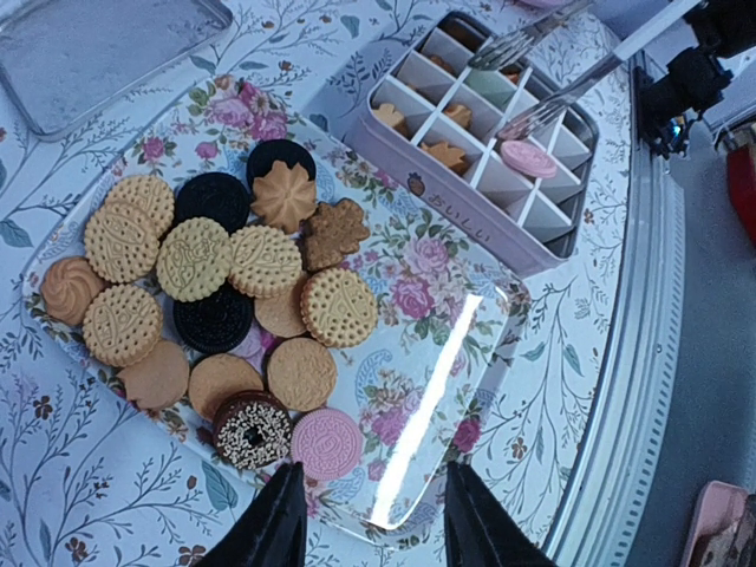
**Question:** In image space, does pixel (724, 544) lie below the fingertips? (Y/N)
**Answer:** Y.

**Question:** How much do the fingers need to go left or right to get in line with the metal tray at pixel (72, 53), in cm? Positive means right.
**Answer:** -24.5

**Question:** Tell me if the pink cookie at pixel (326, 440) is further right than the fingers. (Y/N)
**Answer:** N.

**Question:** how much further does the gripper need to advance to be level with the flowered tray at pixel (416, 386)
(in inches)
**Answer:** 5.5

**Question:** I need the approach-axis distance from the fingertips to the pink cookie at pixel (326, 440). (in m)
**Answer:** 0.098

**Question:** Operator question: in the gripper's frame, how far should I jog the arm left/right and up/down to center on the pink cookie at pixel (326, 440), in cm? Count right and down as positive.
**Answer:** (-2.9, 9.4)

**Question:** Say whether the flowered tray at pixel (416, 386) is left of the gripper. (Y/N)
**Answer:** N.

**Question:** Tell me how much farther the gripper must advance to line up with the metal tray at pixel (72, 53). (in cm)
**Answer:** 22.0

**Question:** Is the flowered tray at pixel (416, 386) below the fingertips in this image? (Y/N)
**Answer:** N.

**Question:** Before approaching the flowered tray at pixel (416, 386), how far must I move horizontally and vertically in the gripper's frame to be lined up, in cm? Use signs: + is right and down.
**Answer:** (2.7, 8.7)

